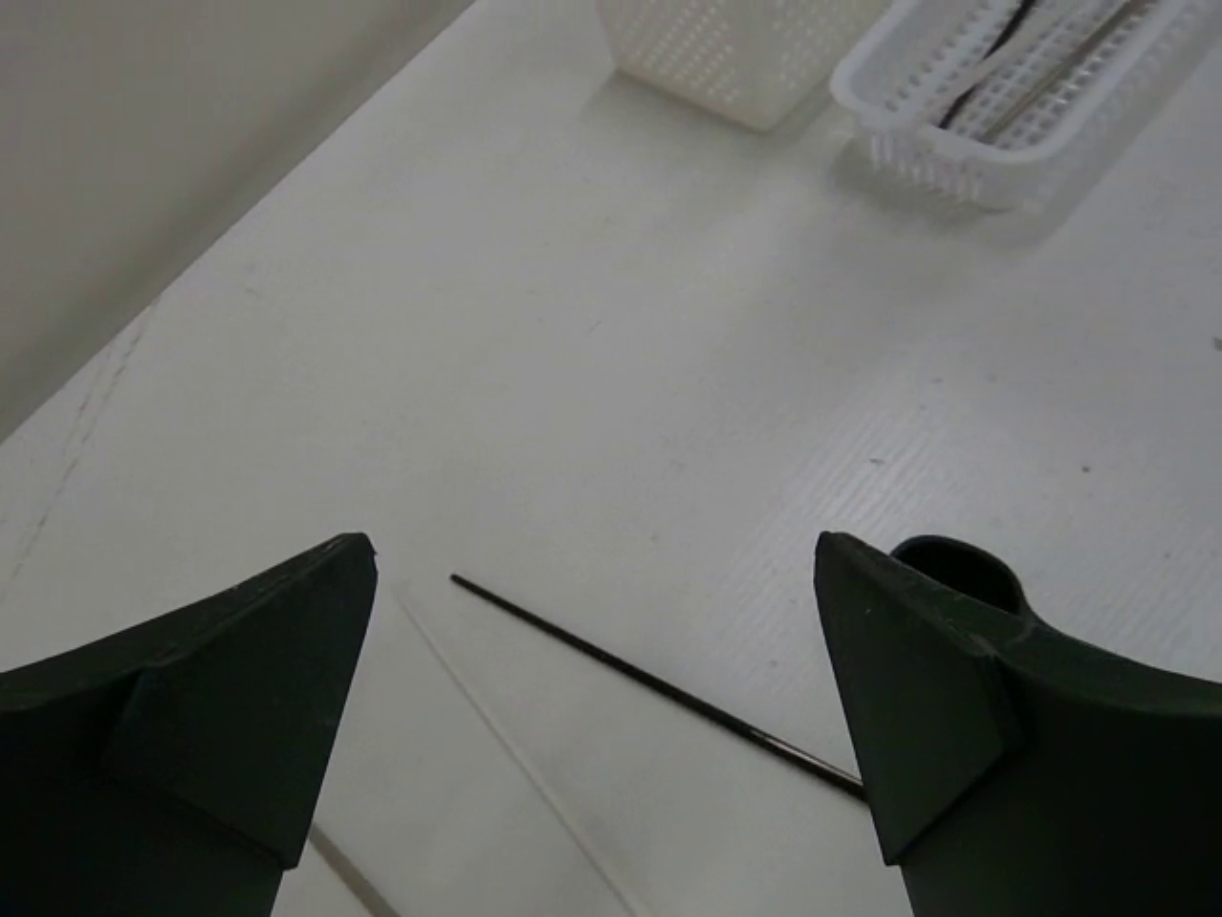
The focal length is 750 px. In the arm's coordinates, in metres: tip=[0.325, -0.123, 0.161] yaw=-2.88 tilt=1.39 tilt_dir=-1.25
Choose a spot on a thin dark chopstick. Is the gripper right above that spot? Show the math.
Thin dark chopstick: at (659, 686)
Where the gripper would land: (725, 694)
Error right in the image ≈ -0.024 m
Error up in the image ≈ 0.003 m
Image right, in the arm's axes = (cos(yaw), sin(yaw)) = (cos(-2.88), sin(-2.88)) = (-0.966, -0.259)
Image up, in the arm's axes = (-sin(yaw), cos(yaw)) = (0.259, -0.966)
Move = error right * image right + error up * image up = -0.024 * (-0.966, -0.259) + 0.003 * (0.259, -0.966) = (0.024, 0.003) m
Goal = tip + move = (0.325, -0.123) + (0.024, 0.003) = (0.349, -0.120) m
Length of the move = sqrt(0.024^2 + 0.003^2) = 0.024 m
Lined up (within 0.02 m)? 0.024 >= 0.02, so no
